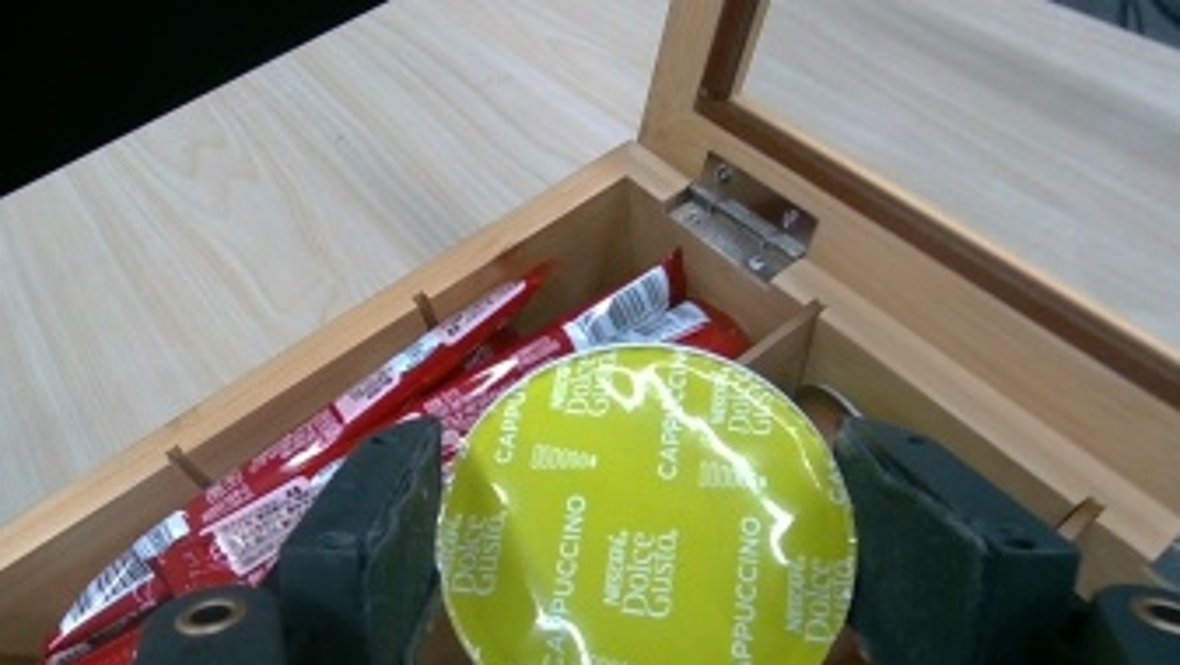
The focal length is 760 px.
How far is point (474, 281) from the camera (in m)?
0.200
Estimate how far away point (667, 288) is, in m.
0.206
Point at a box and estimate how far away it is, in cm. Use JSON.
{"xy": [950, 337], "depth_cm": 16.7}
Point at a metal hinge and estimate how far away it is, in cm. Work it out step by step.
Position in the image: (744, 218)
Endpoints: (723, 254), (766, 186)
Apparent size = √((766 − 723)² + (254 − 186)²) = 80 px
Actual size ≈ 2.0 cm
Distance = focal length × actual size ÷ apparent size = 760 × 2.0 ÷ 80 = 19.0 cm
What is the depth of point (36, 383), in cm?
29.8
